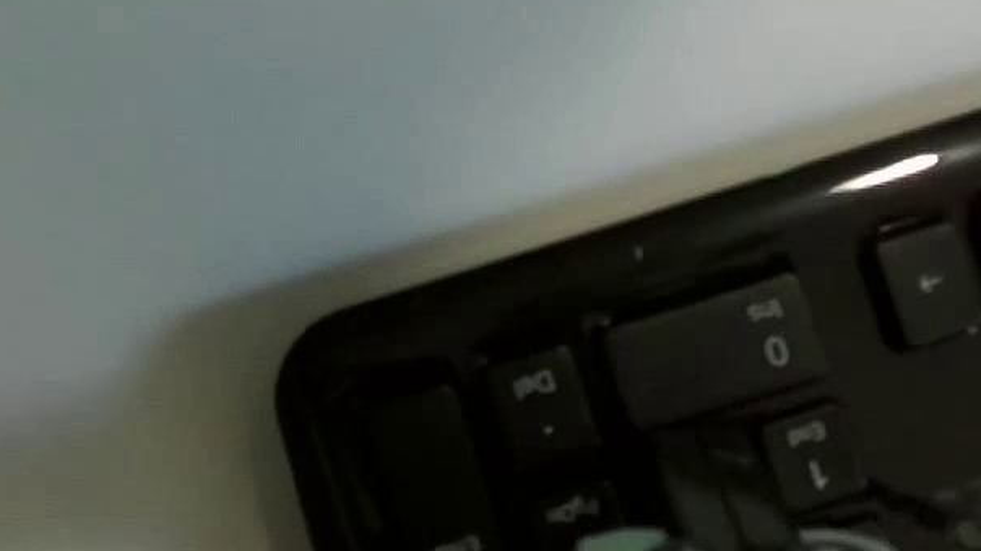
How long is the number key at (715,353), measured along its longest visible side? about 3.2 centimetres
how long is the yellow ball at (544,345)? I don't see a yellow ball.
